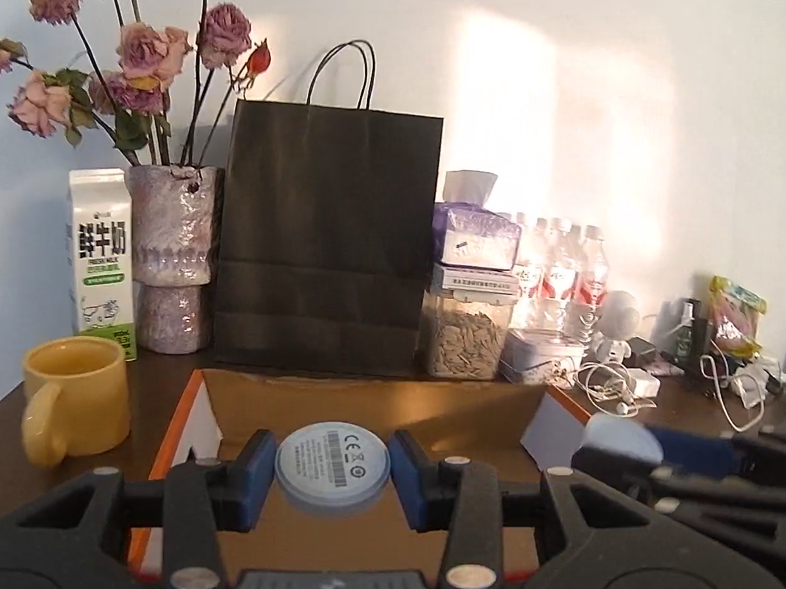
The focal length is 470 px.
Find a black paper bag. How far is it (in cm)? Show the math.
Position in the image: (330, 246)
Opposite edges: (221, 228), (432, 252)
Apparent size = √((432 - 221)² + (252 - 228)²) = 212 px
Physical size ≈ 25.6 cm
Distance from the camera = focal length · physical size / apparent size = 470 · 25.6 / 212 = 56.8 cm
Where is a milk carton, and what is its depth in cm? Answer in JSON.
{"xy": [102, 264], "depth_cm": 49.7}
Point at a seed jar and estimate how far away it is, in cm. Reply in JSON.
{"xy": [467, 327], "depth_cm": 58.4}
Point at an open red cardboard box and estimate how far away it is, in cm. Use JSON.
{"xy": [369, 409], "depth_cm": 41.9}
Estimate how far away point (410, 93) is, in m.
0.609
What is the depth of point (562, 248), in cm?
66.0
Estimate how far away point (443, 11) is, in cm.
57.0
